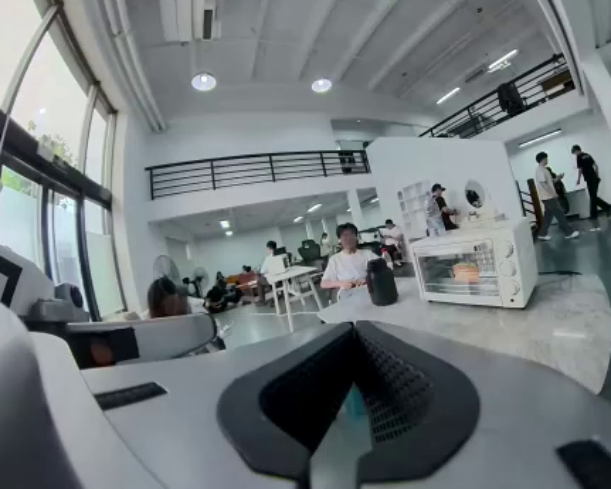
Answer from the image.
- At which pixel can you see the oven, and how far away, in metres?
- column 474, row 264, 0.60 m
